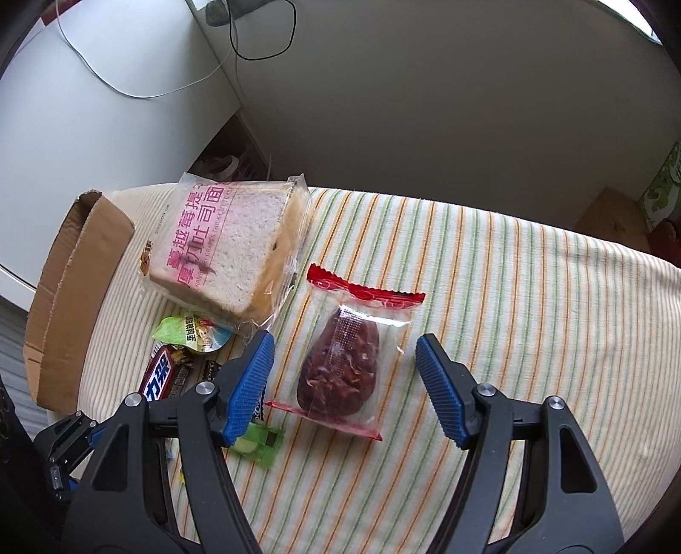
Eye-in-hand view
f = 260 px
Let me know the depth of the spot at x=459, y=366.
0.08 m
whether the spot at x=403, y=431 is farther from the viewer than the spot at x=212, y=246
no
So how far away from us is the spot at x=370, y=211 in this picture?
0.16 m
Tell me by how much the spot at x=377, y=156 is farther from the camera than the spot at x=155, y=373.
0.47 m
Depth reading at the spot at x=203, y=251?
0.13 m
